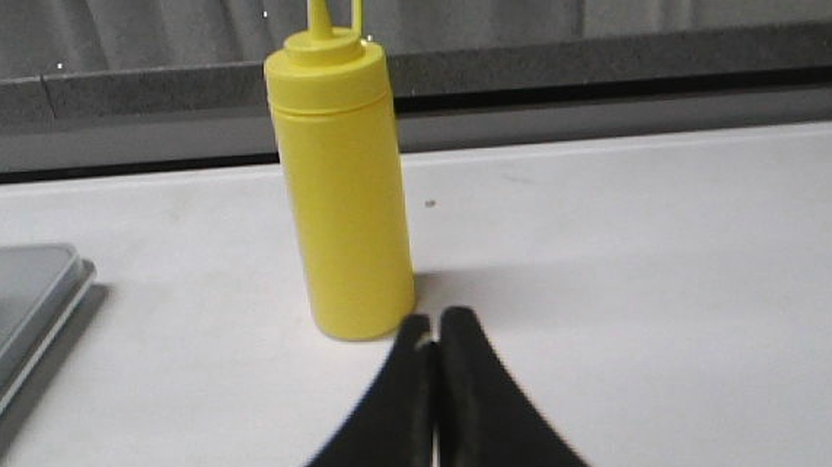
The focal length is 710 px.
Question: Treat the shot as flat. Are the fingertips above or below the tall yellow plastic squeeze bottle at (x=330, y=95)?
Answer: Below.

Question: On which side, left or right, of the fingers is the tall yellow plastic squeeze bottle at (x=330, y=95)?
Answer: left

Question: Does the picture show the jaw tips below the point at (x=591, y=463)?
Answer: No.

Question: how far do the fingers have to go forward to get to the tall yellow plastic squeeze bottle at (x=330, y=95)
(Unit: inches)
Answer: Roughly 8.8 inches.

